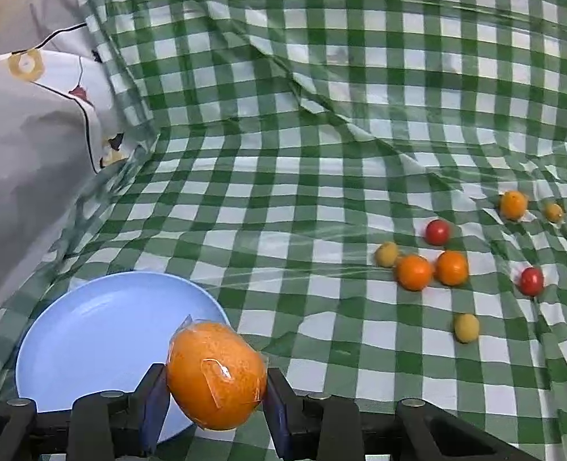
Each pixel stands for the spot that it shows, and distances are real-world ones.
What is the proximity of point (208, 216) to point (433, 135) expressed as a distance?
0.37 metres

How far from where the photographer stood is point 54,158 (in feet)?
1.64

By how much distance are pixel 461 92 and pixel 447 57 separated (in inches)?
2.33

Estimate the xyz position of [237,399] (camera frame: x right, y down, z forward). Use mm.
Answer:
(-13, 50, 119)

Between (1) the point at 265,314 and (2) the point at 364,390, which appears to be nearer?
(2) the point at 364,390

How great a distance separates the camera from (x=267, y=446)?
0.29 metres

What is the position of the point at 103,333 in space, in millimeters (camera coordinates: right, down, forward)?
(-169, 96, 368)

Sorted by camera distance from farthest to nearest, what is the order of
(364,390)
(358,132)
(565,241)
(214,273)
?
(358,132) → (565,241) → (214,273) → (364,390)

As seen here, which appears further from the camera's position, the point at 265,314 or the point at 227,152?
the point at 227,152

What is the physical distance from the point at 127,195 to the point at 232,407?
502 mm

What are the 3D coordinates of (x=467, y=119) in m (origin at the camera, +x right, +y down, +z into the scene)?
(0.301, -0.182, 0.627)

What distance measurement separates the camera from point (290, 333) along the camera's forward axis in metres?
0.38

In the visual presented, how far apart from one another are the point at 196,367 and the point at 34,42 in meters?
0.73

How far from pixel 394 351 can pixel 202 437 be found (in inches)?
7.29

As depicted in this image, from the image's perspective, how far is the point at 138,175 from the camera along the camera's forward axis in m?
0.61

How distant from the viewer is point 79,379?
325 millimetres

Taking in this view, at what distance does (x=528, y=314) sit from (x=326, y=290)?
22.6cm

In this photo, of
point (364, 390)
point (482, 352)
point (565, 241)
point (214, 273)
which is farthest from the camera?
point (565, 241)

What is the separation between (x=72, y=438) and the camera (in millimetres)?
66

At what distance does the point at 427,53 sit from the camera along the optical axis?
0.59 m

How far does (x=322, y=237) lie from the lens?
48.7 centimetres

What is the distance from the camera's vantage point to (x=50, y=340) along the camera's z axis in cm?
34.7

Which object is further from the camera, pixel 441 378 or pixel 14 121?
pixel 14 121
